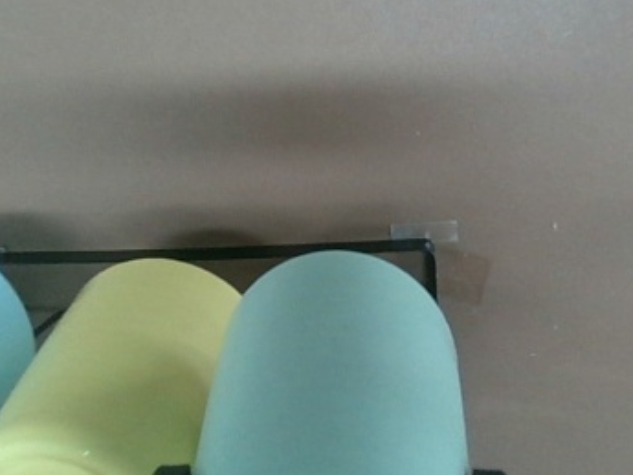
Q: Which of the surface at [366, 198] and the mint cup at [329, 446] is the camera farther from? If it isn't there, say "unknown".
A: the surface at [366, 198]
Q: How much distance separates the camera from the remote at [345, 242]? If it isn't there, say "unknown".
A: unknown
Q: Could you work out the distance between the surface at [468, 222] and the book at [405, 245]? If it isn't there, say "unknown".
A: unknown
